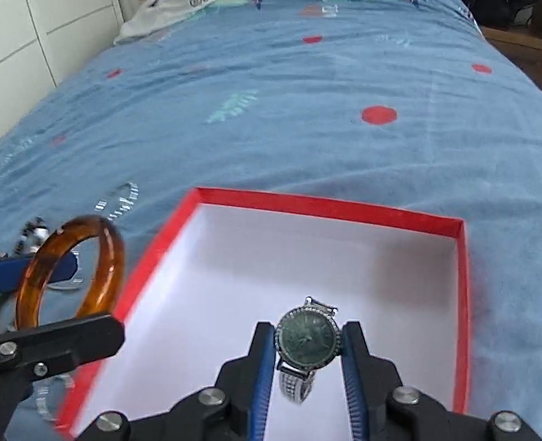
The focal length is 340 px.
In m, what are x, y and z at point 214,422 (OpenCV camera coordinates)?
(-0.015, 0.048, 0.072)

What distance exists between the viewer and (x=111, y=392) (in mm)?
188

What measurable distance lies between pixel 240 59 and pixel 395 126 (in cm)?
40.0

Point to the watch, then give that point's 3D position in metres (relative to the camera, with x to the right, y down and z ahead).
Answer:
(308, 341), at (0.013, 0.042, 0.114)

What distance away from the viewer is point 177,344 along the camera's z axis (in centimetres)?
21.6

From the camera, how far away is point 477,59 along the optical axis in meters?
0.533

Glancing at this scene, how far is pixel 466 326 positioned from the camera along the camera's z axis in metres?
0.148

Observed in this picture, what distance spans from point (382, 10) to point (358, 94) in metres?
0.674

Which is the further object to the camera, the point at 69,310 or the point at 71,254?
the point at 69,310

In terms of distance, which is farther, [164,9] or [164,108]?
[164,9]

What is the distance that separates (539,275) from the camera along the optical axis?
0.602ft

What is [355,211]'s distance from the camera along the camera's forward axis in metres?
0.231

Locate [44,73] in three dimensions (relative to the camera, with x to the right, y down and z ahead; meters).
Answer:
(-1.080, -0.698, 1.237)

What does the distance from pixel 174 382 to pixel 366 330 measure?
0.128 metres

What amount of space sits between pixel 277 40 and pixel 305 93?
328 millimetres

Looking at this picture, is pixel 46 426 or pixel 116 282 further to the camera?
pixel 46 426

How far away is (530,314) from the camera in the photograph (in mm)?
166

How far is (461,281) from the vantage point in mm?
173
